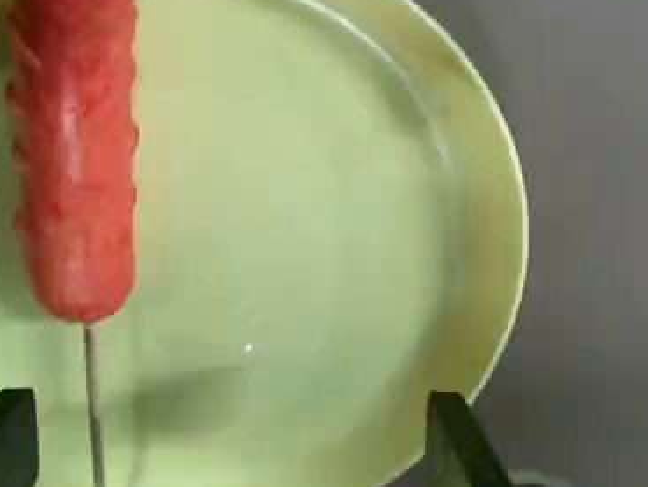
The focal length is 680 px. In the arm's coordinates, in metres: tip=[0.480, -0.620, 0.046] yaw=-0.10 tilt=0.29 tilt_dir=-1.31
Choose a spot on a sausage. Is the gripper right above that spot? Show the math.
Sausage: at (76, 120)
Spot straight below the gripper: (229, 299)
Error right in the image ≈ -0.030 m
Error up in the image ≈ 0.066 m
Image right, in the arm's axes = (cos(yaw), sin(yaw)) = (cos(-0.10), sin(-0.10)) = (0.995, -0.100)
Image up, in the arm's axes = (-sin(yaw), cos(yaw)) = (0.100, 0.995)
Move = error right × image right + error up × image up = -0.030 × (0.995, -0.100) + 0.066 × (0.100, 0.995) = (-0.023, 0.069) m
Target = tip + move = (0.480, -0.620) + (-0.023, 0.069) = (0.457, -0.551) m
Length of the move = √((-0.023)² + 0.069²) = 0.073 m
Lined up (within 0.02 m)? 0.073 ≥ 0.02, so no
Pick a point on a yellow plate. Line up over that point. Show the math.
Yellow plate: at (287, 280)
Spot straight below the gripper: (229, 299)
Error right in the image ≈ 0.017 m
Error up in the image ≈ 0.006 m
Image right, in the arm's axes = (cos(yaw), sin(yaw)) = (cos(-0.10), sin(-0.10)) = (0.995, -0.100)
Image up, in the arm's axes = (-sin(yaw), cos(yaw)) = (0.100, 0.995)
Move = error right × image right + error up × image up = 0.017 × (0.995, -0.100) + 0.006 × (0.100, 0.995) = (0.018, 0.004) m
Target = tip + move = (0.480, -0.620) + (0.018, 0.004) = (0.498, -0.616) m
Length of the move = √(0.018² + 0.004²) = 0.018 m
Lined up already (within 0.02 m)? 0.018 < 0.02, so yes
